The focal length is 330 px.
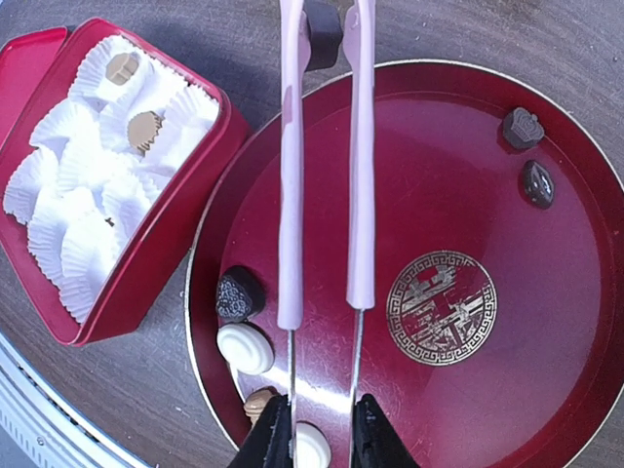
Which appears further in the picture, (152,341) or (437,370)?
(152,341)

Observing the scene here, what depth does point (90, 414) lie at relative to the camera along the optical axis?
209mm

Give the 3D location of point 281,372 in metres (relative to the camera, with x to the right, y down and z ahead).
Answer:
(-0.022, 0.088, 0.192)

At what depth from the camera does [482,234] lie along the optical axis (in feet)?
0.609

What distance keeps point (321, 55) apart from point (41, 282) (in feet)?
0.781

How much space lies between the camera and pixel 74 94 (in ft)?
0.705

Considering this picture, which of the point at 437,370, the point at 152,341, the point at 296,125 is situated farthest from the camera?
the point at 152,341

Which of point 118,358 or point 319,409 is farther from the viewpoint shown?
point 118,358

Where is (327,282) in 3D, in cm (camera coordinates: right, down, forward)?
(0.6, 3.0, 19.4)

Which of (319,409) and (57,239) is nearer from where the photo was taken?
(319,409)

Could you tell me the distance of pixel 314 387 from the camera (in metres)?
0.189

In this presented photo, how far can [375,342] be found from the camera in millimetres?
187

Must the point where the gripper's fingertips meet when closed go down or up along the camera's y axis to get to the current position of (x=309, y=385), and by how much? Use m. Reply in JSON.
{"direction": "down", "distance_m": 0.040}

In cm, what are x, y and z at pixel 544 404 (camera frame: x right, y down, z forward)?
(15.6, 11.8, 16.8)

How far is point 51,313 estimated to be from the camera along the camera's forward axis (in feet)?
0.548

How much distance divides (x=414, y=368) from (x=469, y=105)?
0.172 meters

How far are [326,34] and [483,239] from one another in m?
0.146

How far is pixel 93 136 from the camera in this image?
206mm

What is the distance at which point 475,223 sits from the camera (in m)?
0.187

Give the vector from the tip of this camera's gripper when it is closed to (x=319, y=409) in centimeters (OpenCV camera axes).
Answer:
(0.0, 5.7, 9.5)

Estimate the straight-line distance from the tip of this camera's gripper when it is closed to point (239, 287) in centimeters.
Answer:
10.6

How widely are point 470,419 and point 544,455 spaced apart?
73 mm

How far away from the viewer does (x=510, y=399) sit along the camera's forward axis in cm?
17.2

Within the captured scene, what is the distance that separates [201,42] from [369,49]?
207 millimetres

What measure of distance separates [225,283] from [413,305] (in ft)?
0.363

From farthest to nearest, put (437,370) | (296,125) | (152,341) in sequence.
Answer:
(152,341) > (437,370) > (296,125)

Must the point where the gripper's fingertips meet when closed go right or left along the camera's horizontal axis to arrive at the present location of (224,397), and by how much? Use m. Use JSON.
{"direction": "left", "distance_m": 0.059}
